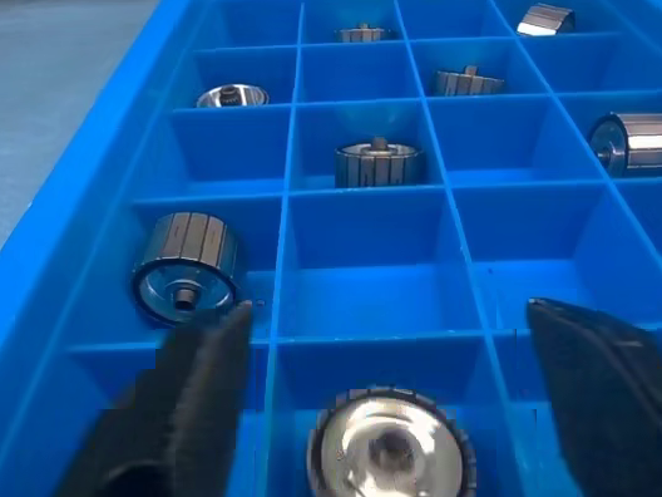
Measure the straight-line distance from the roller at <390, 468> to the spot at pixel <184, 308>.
8.2 cm
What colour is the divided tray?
Blue
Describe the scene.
A divided tray holds several round metal parts, each in its own compartment, while other compartments are empty. Some parts lie on their sides and others stand upright. Dark, blurry gripper fingers reach in from the lower part of the view.
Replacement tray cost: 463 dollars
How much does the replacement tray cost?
463 dollars
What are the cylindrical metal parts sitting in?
Compartments of a divided tray
